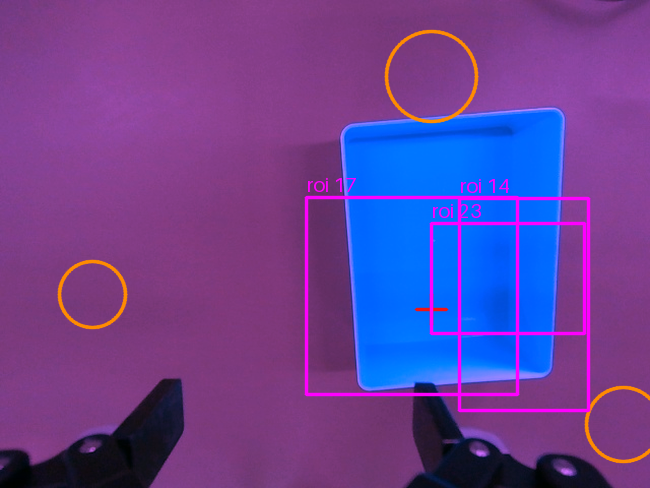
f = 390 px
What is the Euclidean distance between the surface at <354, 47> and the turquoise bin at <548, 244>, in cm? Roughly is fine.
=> ~34 cm
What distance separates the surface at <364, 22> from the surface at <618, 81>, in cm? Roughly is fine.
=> About 34 cm apart.
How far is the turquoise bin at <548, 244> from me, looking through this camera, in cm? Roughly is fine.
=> That's 47 cm.
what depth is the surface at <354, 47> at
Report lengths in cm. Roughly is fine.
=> 50 cm.
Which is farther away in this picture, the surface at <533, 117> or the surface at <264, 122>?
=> I'd go with the surface at <264, 122>.
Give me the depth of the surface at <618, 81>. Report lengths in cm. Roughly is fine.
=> 51 cm.
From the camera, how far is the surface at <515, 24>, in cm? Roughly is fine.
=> 49 cm.
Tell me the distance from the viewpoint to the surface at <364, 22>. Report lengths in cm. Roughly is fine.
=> Roughly 49 cm.
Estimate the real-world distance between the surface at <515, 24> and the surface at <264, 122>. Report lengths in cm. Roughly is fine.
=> Roughly 34 cm in a straight line.
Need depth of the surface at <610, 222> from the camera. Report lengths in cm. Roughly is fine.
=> About 55 cm.
